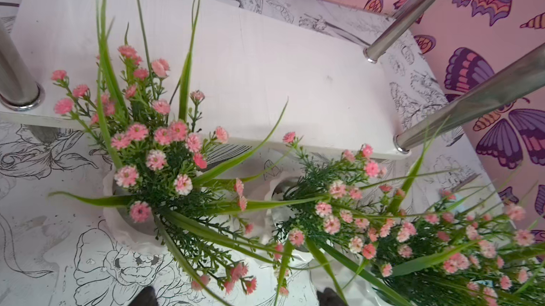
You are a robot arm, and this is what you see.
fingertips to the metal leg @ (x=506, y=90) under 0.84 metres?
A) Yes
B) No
A
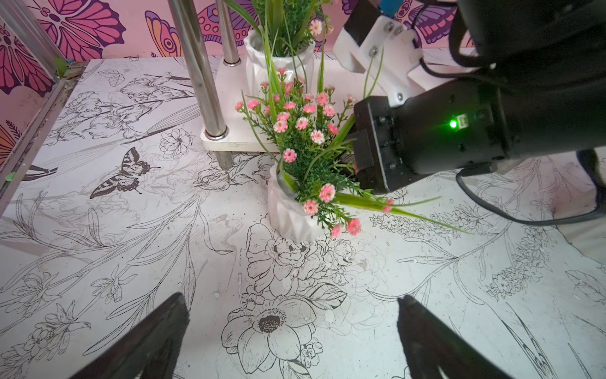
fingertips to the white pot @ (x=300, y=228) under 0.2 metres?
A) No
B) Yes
B
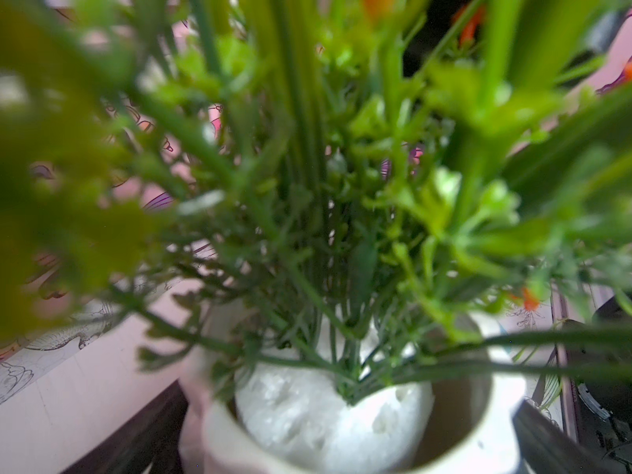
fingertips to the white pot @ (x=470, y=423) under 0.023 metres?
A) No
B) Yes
A
